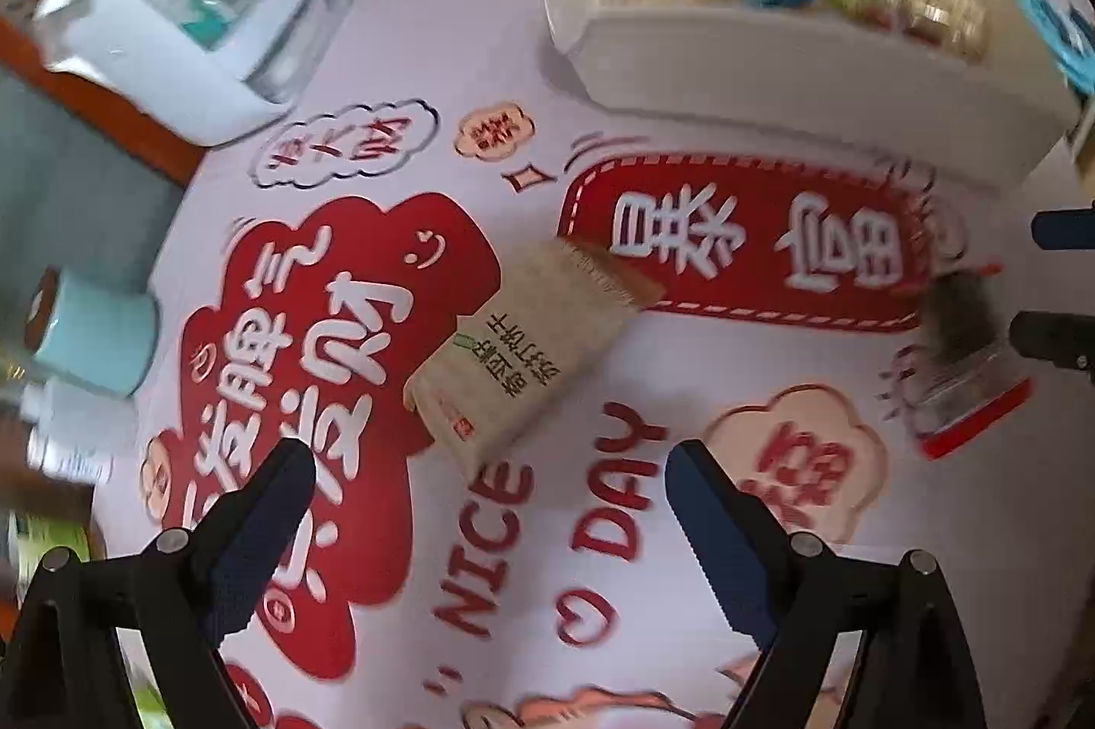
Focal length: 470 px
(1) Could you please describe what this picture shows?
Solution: A dark two-fingered gripper is above a pale tabletop decorated with red and white Chinese lettering, with a tan snack packet in the middle and various containers around the edges.
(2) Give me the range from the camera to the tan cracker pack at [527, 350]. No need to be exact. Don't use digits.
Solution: twenty-two centimetres
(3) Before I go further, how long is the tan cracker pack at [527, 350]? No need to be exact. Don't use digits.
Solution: thirteen centimetres
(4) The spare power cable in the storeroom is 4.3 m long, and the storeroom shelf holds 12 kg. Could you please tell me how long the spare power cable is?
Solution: 4.3 m
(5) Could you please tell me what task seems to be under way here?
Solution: Probably picking up a snack packet
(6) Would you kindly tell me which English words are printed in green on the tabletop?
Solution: The English words "NICE DAY" are actually printed in red, not green.
